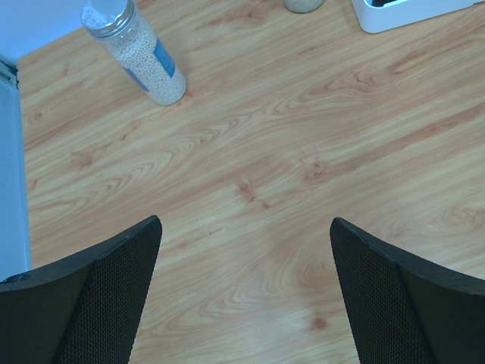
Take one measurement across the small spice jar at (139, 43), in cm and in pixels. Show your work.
Actual span ≈ 5.5 cm
Endpoints: (119, 63), (153, 31)
Span in the image = √((153 − 119)² + (63 − 31)²) = 47 px
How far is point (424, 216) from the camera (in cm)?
31.6
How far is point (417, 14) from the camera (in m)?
0.37
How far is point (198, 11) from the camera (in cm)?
48.1
